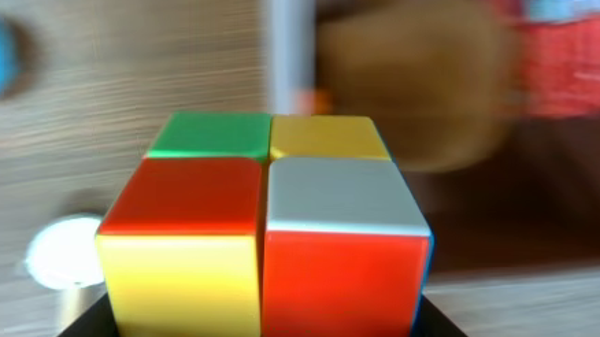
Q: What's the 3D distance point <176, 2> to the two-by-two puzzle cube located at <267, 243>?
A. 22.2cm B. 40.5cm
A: A
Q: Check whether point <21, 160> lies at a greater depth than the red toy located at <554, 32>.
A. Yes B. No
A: A
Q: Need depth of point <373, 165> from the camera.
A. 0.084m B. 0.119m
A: A
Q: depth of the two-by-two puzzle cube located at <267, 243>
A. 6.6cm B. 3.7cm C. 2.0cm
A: A
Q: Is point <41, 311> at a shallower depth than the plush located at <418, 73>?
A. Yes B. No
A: B
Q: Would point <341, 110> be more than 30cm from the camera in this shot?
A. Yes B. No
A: B
